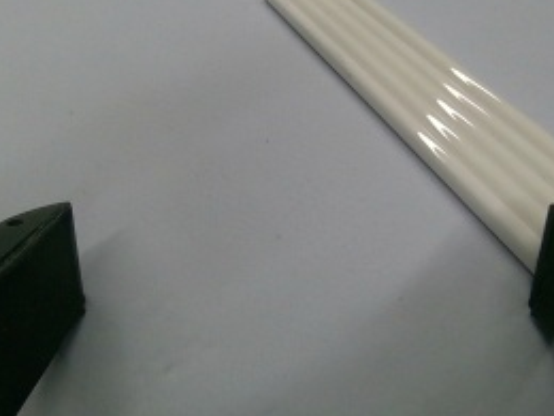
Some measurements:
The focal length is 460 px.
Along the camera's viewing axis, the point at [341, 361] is 0.09 metres out.
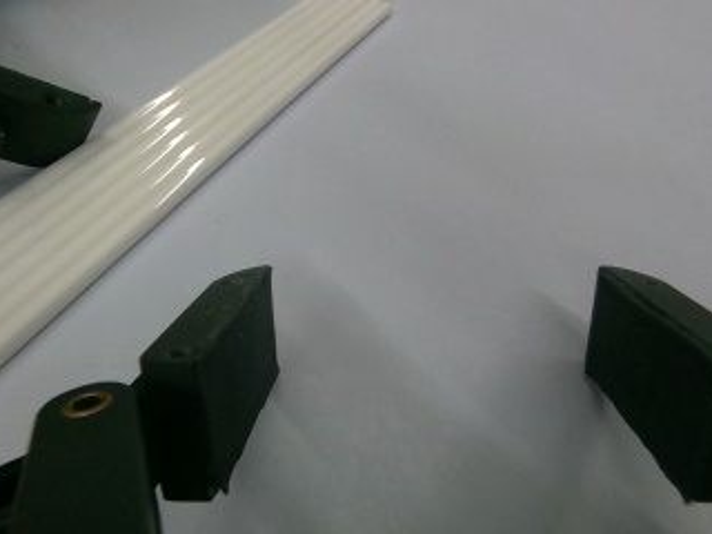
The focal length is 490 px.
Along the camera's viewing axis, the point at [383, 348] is 0.11 metres out.
